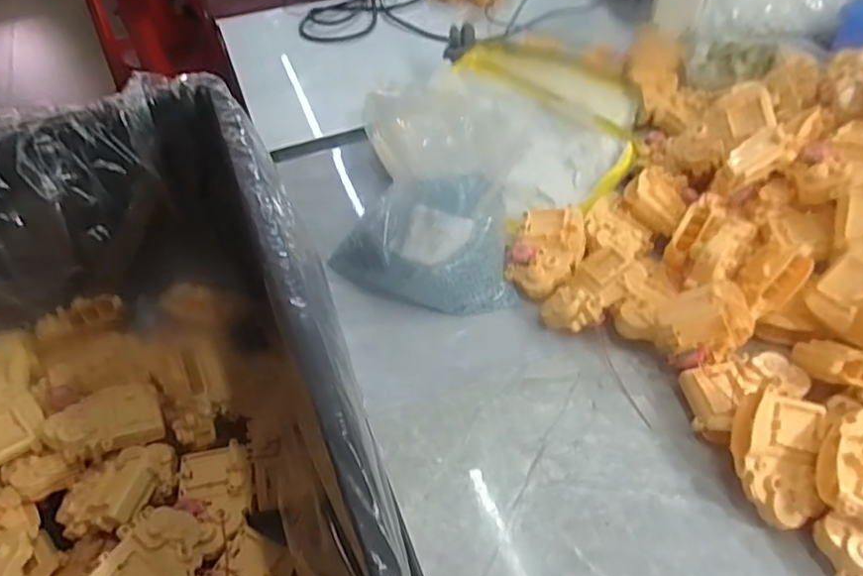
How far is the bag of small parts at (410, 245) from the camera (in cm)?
59.6
